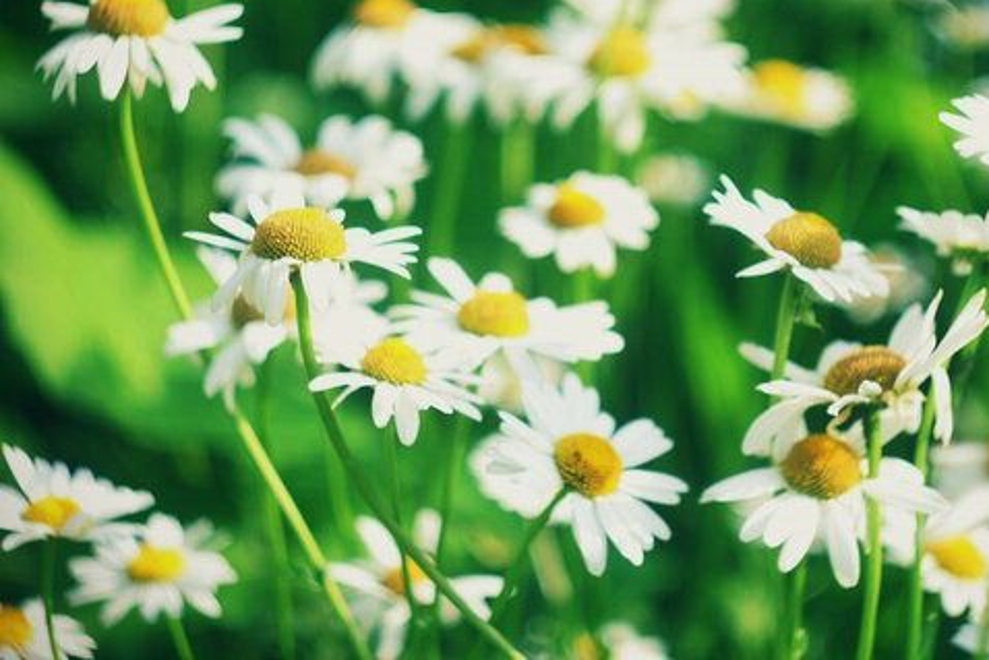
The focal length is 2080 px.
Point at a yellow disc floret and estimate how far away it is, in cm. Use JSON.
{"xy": [298, 236], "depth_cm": 38.5}
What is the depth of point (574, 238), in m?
0.499
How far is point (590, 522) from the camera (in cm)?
39.1
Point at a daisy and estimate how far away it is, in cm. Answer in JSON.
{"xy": [822, 501], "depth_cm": 38.4}
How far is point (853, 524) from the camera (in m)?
0.382
